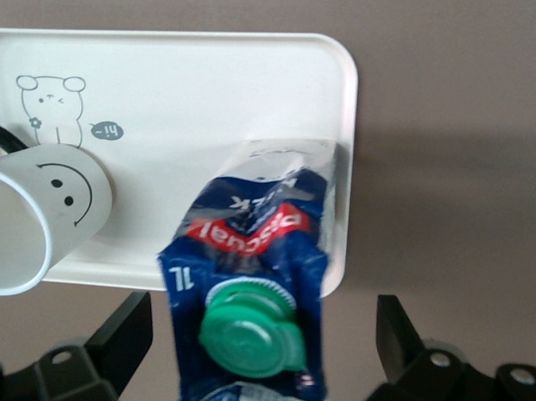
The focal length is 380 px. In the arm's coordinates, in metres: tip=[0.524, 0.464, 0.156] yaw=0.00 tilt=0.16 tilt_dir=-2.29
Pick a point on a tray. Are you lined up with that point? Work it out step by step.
Tray: pixel (270, 74)
Going straight down, the gripper lands at: (267, 304)
Offset right in the picture ≈ -0.020 m
Offset up in the picture ≈ 0.096 m
Picture right, in the arm's axes = (cos(yaw), sin(yaw)) = (cos(0.00), sin(0.00)) = (1.000, 0.000)
Picture up, in the arm's axes = (-sin(yaw), cos(yaw)) = (0.000, 1.000)
Move = offset right * picture right + offset up * picture up = -0.020 * (1.000, 0.000) + 0.096 * (0.000, 1.000) = (-0.020, 0.096) m
New position = tip + move = (0.524, 0.464) + (-0.020, 0.096) = (0.504, 0.560) m
Length of the move = sqrt((-0.020)^2 + 0.096^2) = 0.098 m
Lined up (within 0.02 m)? 0.098 >= 0.02, so no
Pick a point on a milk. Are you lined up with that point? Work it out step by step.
Milk: pixel (256, 269)
Going straight down, the gripper lands at: (267, 304)
Offset right in the picture ≈ 0.001 m
Offset up in the picture ≈ 0.030 m
Picture right, in the arm's axes = (cos(yaw), sin(yaw)) = (cos(0.00), sin(0.00)) = (1.000, 0.000)
Picture up, in the arm's axes = (-sin(yaw), cos(yaw)) = (0.000, 1.000)
Move = offset right * picture right + offset up * picture up = 0.001 * (1.000, 0.000) + 0.030 * (0.000, 1.000) = (0.001, 0.030) m
New position = tip + move = (0.524, 0.464) + (0.001, 0.030) = (0.525, 0.494) m
Length of the move = sqrt(0.001^2 + 0.030^2) = 0.030 m
Lined up (within 0.02 m)? 0.030 >= 0.02, so no
